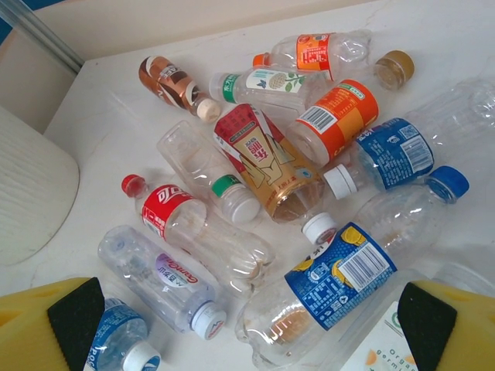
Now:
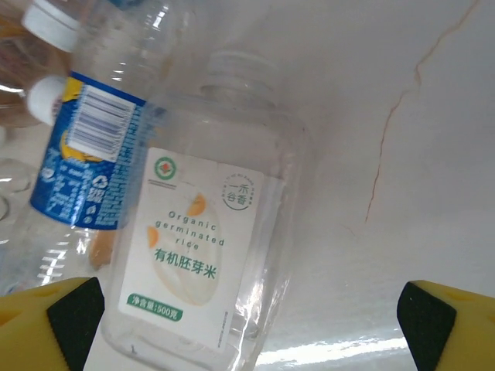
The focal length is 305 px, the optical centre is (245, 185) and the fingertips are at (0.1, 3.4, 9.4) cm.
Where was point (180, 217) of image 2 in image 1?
[398, 357]
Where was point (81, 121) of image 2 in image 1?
[354, 260]
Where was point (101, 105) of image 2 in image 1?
[372, 258]
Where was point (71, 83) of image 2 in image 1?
[356, 234]
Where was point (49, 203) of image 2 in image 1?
[307, 295]
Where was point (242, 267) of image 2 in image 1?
out of view
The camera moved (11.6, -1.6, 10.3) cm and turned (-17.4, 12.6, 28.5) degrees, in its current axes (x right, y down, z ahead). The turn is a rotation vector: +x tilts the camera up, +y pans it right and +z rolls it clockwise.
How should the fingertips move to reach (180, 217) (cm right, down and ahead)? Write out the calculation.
Same point in image 1: (398, 357)
Lens distortion: small
With the camera's turn undone = (398, 357) rotated by (17.4, -12.6, -28.5) degrees = (346, 182)
Parallax in x = 346 - 180 = 166 px
Pixels from centre = 346 - 245 = 101 px
Depth = (focal length · move right - pixels from centre · move ahead) / parallax = (305 · 11.6 - 101 · 10.3) / 166 = (3538 - 1040.3) / 166 = 2497.7 / 166 = 15.0 cm
Right of the camera = (x - centre x) · depth / focal length = (180 - 245) · 15.0 / 305 = -3.2 cm
Down from the camera = (y - centre y) · depth / focal length = (217 - 185) · 15.0 / 305 = 1.6 cm
Offset = (right, down, depth) - fingertips = (-3.2, 1.6, 15.0) - (0.1, 3.4, 9.4) = (-3.3, -1.8, 5.6) cm
Would the fingertips close on that exact spot? no
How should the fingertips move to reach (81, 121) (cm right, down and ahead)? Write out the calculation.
Same point in image 1: (354, 260)
Lens distortion: small
With the camera's turn undone = (354, 260) rotated by (17.4, -12.6, -28.5) degrees = (283, 126)
Parallax in x = 283 - 81 = 202 px
Pixels from centre = 283 - 245 = 38 px
Depth = (focal length · move right - pixels from centre · move ahead) / parallax = (305 · 11.6 - 38 · 10.3) / 202 = (3538 - 391.4) / 202 = 3146.6 / 202 = 15.6 cm
Right of the camera = (x - centre x) · depth / focal length = (81 - 245) · 15.6 / 305 = -8.4 cm
Down from the camera = (y - centre y) · depth / focal length = (121 - 185) · 15.6 / 305 = -3.3 cm
Offset = (right, down, depth) - fingertips = (-8.4, -3.3, 15.6) - (0.1, 3.4, 9.4) = (-8.5, -6.7, 6.2) cm
Would the fingertips close on that exact spot? no
